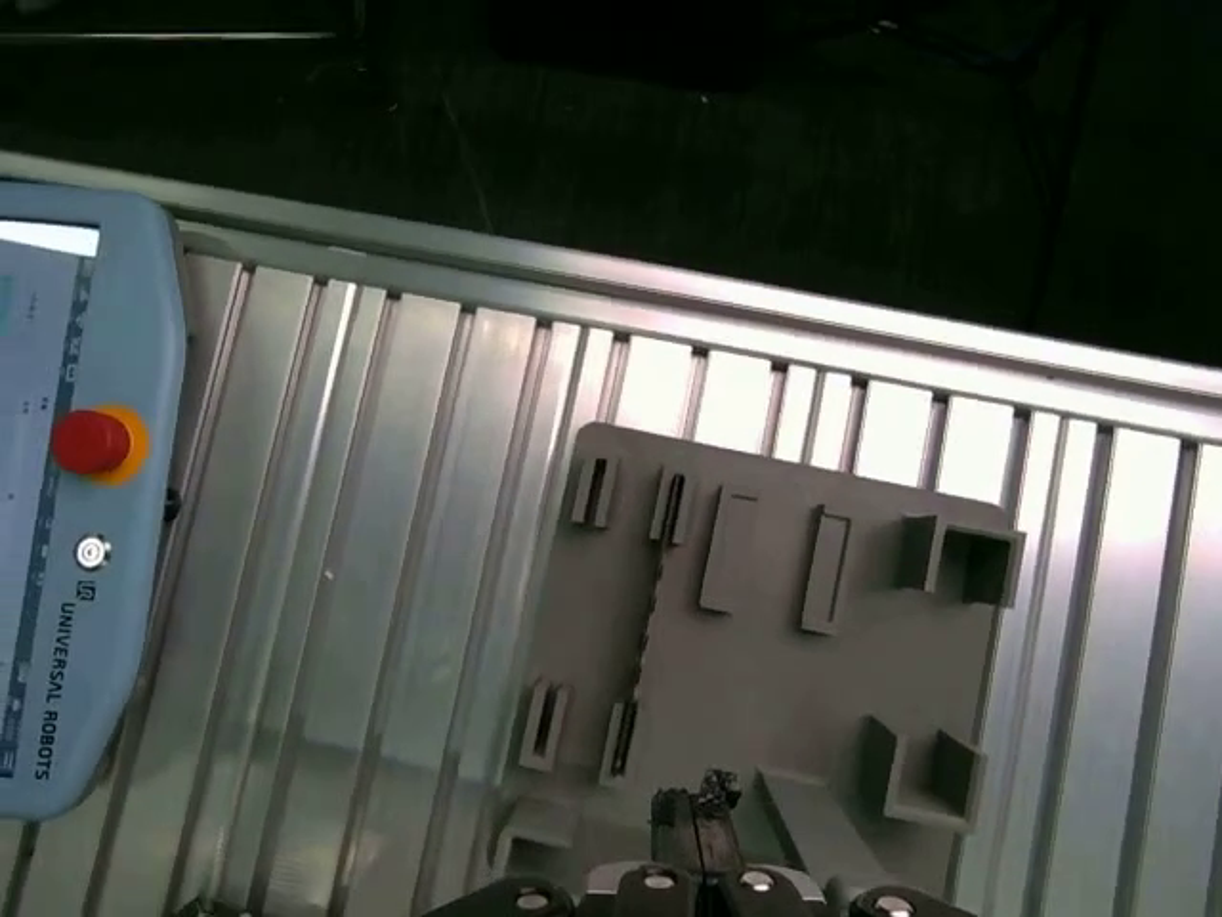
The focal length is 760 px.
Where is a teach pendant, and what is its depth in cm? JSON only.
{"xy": [77, 497], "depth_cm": 34.5}
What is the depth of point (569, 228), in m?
1.202
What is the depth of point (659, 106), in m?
1.228
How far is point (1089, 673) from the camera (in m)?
0.353
